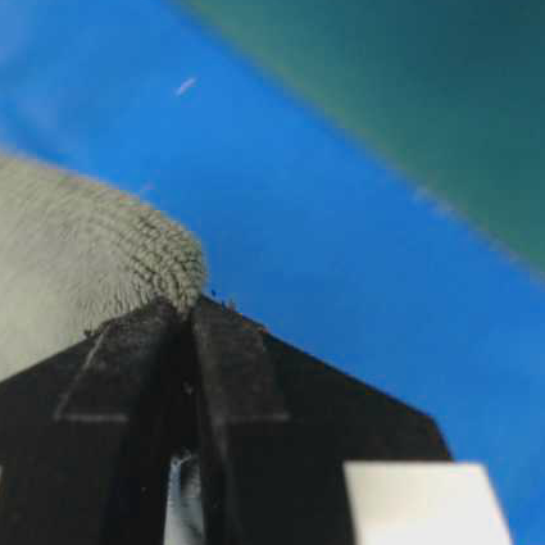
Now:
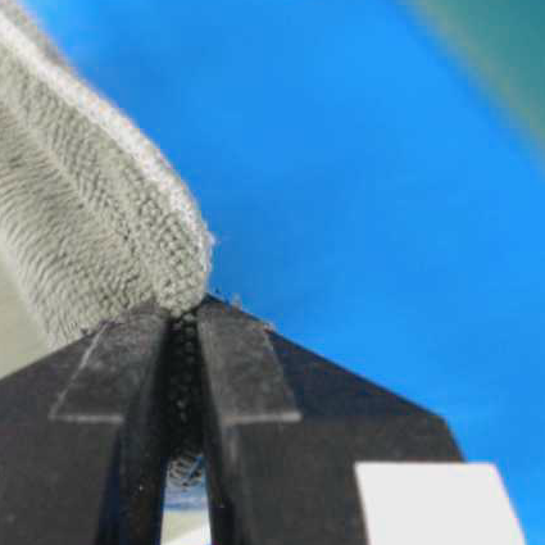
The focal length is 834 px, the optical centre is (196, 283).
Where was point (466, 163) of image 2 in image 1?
[354, 202]
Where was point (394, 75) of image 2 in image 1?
[284, 152]
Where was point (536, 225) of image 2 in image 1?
[421, 233]
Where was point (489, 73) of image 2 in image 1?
[355, 129]
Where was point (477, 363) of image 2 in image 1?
[394, 353]
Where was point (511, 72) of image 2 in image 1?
[368, 123]
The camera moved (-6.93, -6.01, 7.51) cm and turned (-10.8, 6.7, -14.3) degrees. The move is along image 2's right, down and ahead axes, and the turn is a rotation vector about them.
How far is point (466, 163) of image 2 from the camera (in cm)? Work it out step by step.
Match in image 1: (354, 202)
Lens distortion: small
Without the rotation = (354, 202) rotated by (10.8, -6.7, 14.3) degrees = (294, 73)
Disparity in x = 294 - 466 = -172 px
Pixels from centre = 294 - 196 = 98 px
Depth = (focal length * move right - pixels from centre * move ahead) / disparity = (834 * (-6.93) - 98 * 7.51) / (-172) = (-5779.62 - 735.98) / (-172) = -6515.6 / (-172) = 37.9 cm
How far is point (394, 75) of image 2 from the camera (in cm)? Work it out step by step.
Match in image 1: (284, 152)
Lens distortion: small
Without the rotation = (284, 152) rotated by (10.8, -6.7, 14.3) degrees = (240, 2)
Disparity in x = 240 - 394 = -154 px
Pixels from centre = 240 - 196 = 44 px
Depth = (focal length * move right - pixels from centre * move ahead) / disparity = (834 * (-6.93) - 44 * 7.51) / (-154) = (-5779.62 - 330.44) / (-154) = -6110.06 / (-154) = 39.7 cm
